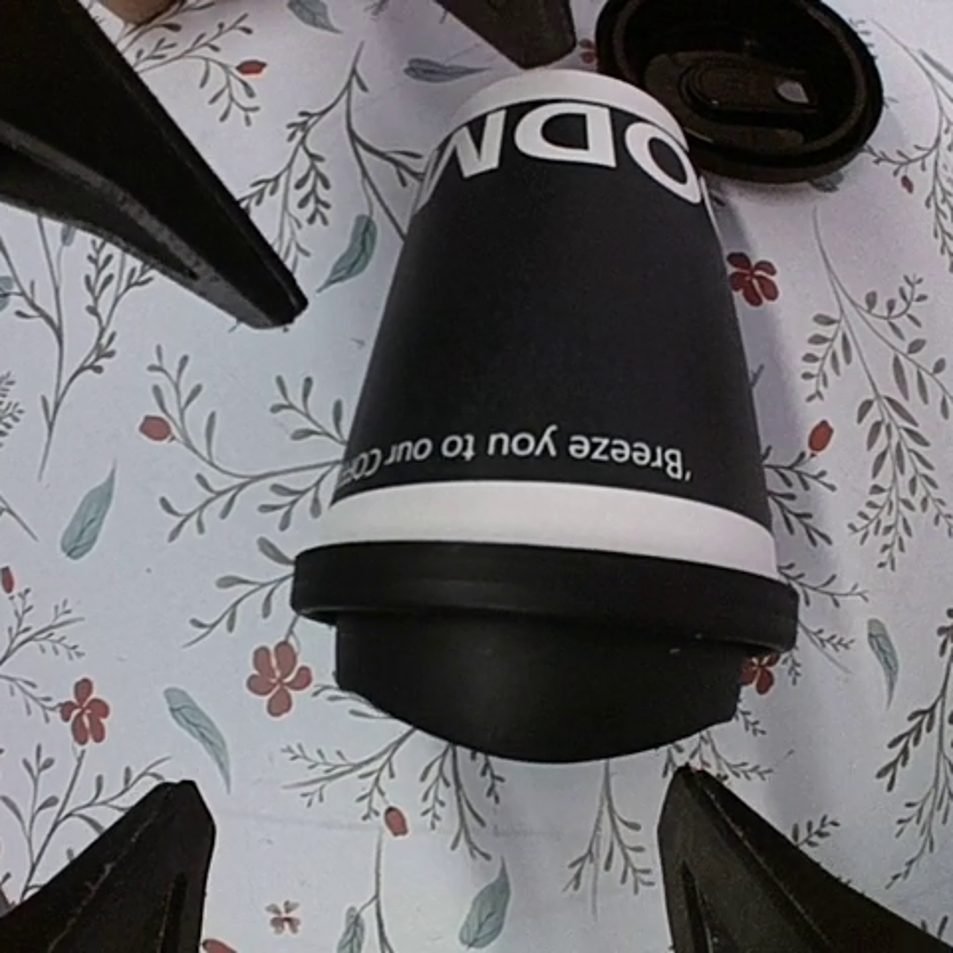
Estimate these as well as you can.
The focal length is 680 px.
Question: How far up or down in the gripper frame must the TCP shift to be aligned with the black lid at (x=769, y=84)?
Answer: Up: 126 millimetres

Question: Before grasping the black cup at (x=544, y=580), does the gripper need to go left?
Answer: No

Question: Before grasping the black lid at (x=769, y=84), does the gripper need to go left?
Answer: No

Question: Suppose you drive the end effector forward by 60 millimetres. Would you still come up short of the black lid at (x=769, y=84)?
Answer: Yes

